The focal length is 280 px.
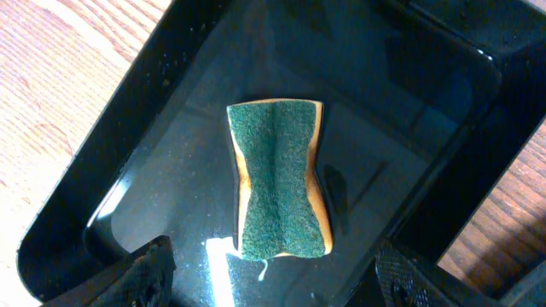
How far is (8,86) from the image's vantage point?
199 millimetres

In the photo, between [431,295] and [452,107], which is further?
[452,107]

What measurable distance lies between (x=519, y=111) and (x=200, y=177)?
0.190 metres

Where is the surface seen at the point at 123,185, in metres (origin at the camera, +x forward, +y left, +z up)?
(0.190, 0.105, -0.022)

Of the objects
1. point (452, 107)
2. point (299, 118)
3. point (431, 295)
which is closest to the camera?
point (431, 295)

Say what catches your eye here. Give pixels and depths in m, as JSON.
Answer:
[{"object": "sponge", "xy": [281, 179], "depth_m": 0.152}]

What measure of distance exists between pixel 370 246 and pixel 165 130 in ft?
0.512

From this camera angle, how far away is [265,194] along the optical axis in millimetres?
153

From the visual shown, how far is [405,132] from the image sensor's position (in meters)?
0.176

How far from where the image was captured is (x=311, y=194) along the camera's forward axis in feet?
0.498

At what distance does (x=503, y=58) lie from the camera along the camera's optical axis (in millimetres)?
164

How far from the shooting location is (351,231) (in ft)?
0.589

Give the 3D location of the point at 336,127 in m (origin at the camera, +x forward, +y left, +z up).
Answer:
(0.179, -0.039, 0.017)

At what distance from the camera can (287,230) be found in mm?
152

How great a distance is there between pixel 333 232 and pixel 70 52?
0.727ft

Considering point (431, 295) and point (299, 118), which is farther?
point (299, 118)

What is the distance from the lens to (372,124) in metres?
0.177

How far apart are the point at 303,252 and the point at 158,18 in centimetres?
18.0
